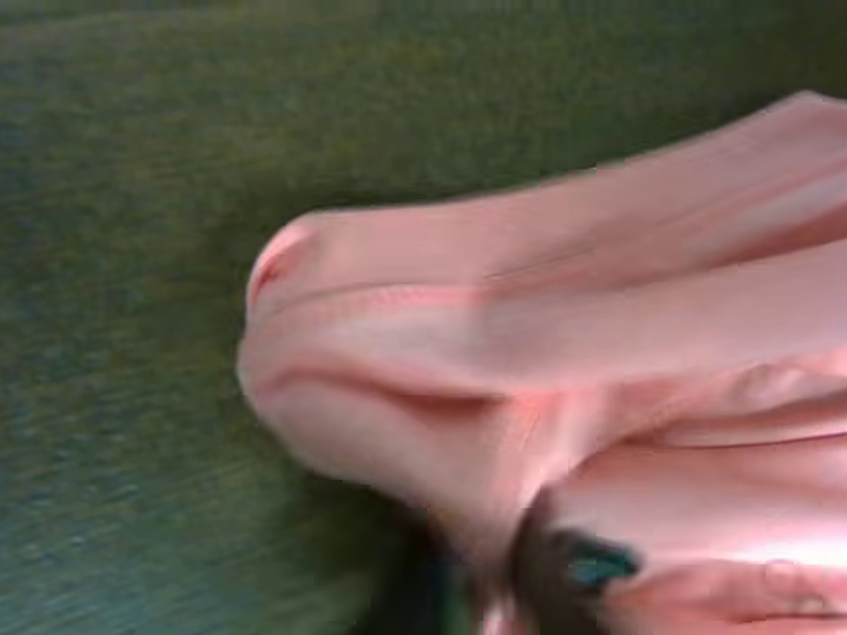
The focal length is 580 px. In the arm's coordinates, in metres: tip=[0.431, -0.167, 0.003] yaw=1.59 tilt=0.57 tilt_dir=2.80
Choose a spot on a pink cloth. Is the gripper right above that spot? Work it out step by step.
Pink cloth: pixel (713, 334)
Spot straight below the gripper: (471, 512)
Error right in the picture ≈ 0.048 m
Error up in the picture ≈ 0.033 m
Picture right, in the arm's axes = (cos(yaw), sin(yaw)) = (cos(1.59), sin(1.59)) = (-0.019, 1.000)
Picture up, in the arm's axes = (-sin(yaw), cos(yaw)) = (-1.000, -0.019)
Move = error right * picture right + error up * picture up = 0.048 * (-0.019, 1.000) + 0.033 * (-1.000, -0.019) = (-0.034, 0.047) m
Target = tip + move = (0.431, -0.167) + (-0.034, 0.047) = (0.397, -0.120) m
Distance to move = sqrt((-0.034)^2 + 0.047^2) = 0.058 m
Lined up (within 0.02 m)? 0.058 >= 0.02, so no
